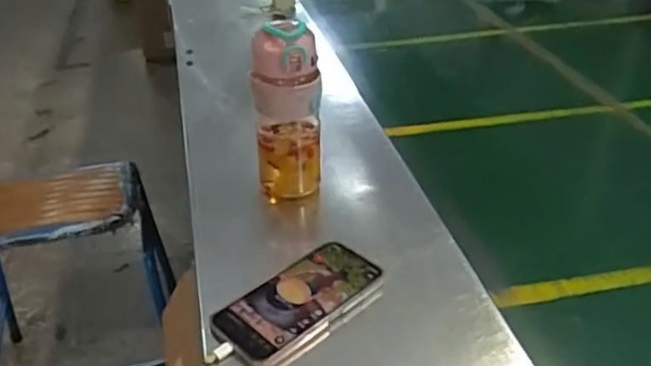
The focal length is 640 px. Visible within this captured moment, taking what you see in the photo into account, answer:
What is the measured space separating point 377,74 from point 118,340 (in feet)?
2.615

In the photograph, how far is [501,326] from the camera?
0.559 m

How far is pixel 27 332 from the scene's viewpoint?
1437mm

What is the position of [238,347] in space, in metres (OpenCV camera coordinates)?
(-0.074, 0.140, 0.534)

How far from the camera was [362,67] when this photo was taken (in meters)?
1.166

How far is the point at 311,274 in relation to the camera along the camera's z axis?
0.606 m

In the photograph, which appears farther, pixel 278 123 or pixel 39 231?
pixel 39 231

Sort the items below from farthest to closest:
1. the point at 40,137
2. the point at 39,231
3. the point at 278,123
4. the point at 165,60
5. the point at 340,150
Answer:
the point at 165,60 → the point at 40,137 → the point at 39,231 → the point at 340,150 → the point at 278,123

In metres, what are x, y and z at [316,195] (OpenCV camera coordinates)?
(-0.010, 0.015, 0.753)

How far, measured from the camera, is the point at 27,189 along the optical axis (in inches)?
44.93

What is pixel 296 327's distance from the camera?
552 millimetres

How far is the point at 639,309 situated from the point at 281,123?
41.0 centimetres

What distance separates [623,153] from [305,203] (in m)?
1.188

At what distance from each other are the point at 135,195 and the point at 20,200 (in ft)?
0.660

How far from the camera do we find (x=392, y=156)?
81.4 cm

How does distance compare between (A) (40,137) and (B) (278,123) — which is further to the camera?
(A) (40,137)

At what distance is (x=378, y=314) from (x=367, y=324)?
1.6 centimetres

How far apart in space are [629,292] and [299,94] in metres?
0.383

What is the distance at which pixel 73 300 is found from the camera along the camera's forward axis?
1692 millimetres

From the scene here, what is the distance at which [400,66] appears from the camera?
1154 mm

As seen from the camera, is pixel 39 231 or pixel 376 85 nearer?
pixel 39 231

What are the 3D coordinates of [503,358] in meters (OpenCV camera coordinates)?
(0.151, 0.150, 0.543)

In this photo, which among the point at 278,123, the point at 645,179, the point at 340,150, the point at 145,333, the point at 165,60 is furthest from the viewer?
the point at 165,60
